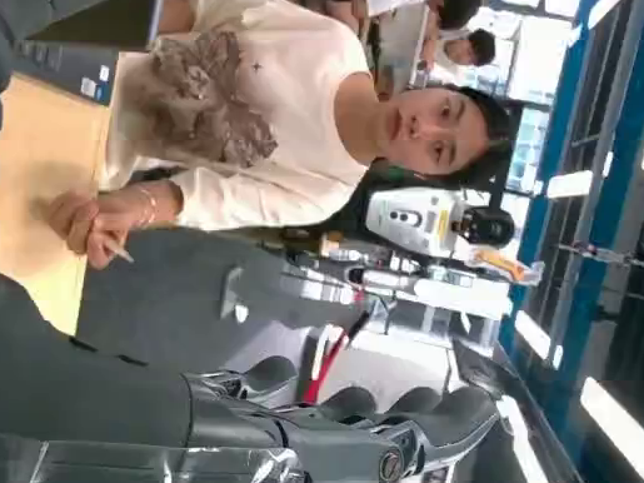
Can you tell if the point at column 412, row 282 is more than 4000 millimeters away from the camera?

No.

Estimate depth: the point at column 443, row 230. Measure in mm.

2228 millimeters.

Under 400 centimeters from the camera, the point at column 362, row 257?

Yes.

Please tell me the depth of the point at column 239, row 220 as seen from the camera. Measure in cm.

94.9 centimeters.

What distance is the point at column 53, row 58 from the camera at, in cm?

54.1 centimeters.

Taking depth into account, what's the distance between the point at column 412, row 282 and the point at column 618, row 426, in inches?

61.5 inches.

